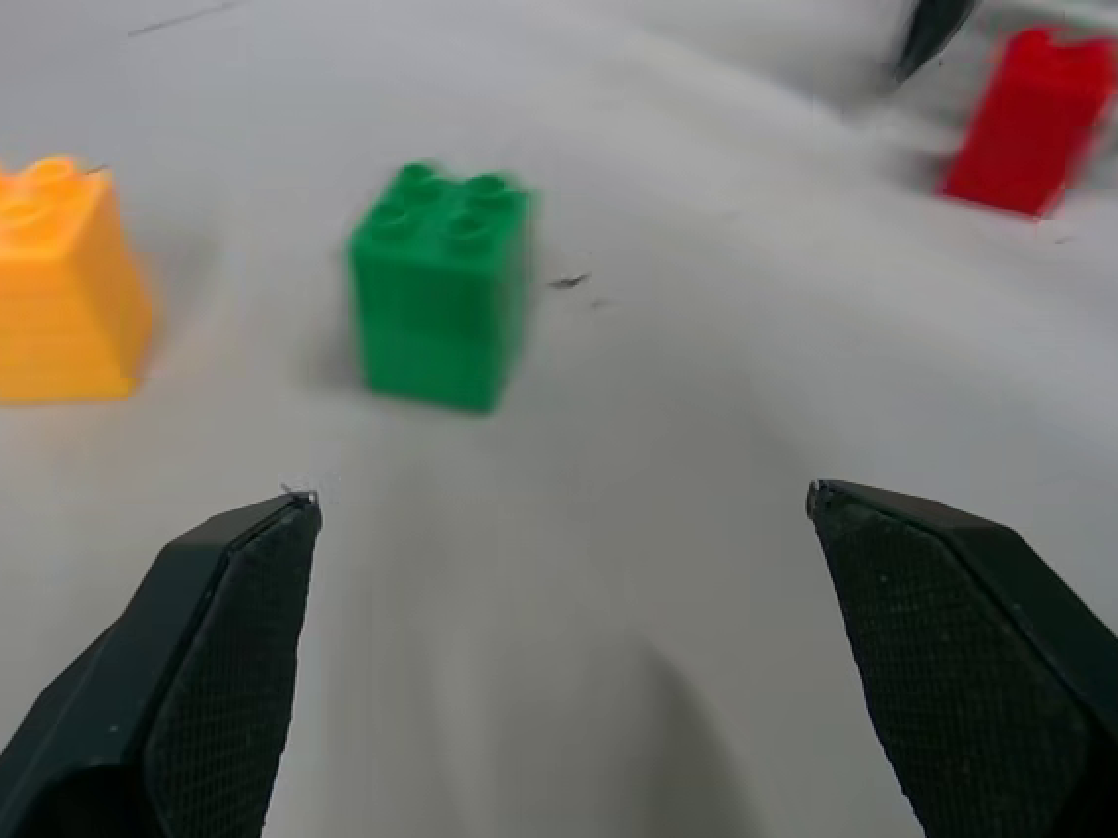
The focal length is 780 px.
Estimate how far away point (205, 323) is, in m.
0.18
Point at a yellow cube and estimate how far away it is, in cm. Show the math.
Position in the image: (28, 276)
Edge pixels: (19, 172), (29, 402)
Apparent size = √((29 - 19)² + (402 - 172)²) = 230 px
Actual size ≈ 4.6 cm
Distance = focal length × actual size / apparent size = 780 × 4.6 / 230 = 15.6 cm
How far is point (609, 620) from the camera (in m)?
0.13
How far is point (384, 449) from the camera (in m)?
0.16
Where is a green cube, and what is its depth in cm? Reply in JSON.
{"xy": [441, 284], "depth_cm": 14.3}
